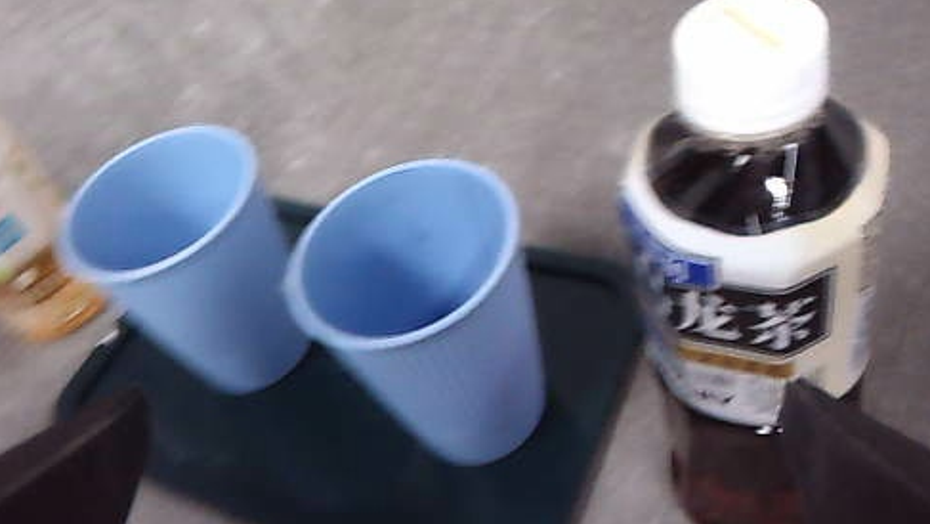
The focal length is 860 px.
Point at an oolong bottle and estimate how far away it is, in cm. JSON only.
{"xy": [759, 264], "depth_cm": 19.7}
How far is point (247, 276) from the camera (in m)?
0.36
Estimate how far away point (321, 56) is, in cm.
58.4
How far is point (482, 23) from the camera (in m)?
0.56
